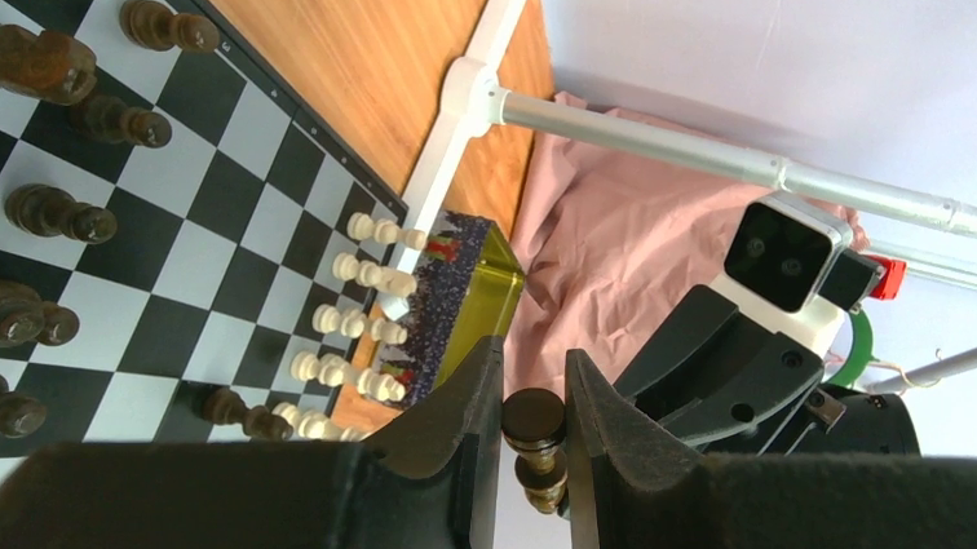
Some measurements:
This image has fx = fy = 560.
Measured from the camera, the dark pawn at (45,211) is 6 inches away.
